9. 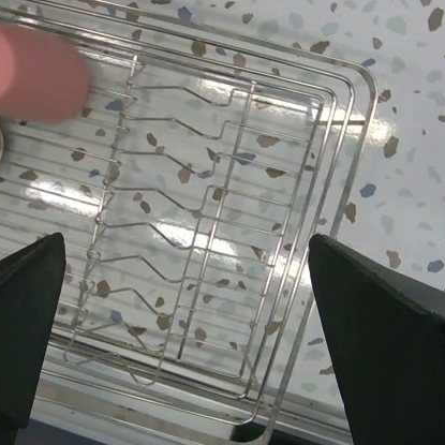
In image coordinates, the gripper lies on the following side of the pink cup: right.
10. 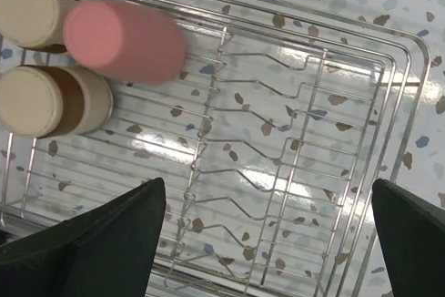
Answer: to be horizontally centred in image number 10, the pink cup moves right.
